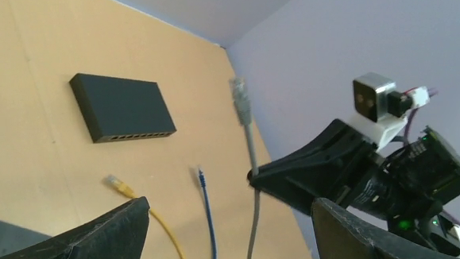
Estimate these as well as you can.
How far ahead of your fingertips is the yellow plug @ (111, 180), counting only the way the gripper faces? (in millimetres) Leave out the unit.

183

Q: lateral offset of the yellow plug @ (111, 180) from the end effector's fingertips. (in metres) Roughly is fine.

left: 0.18

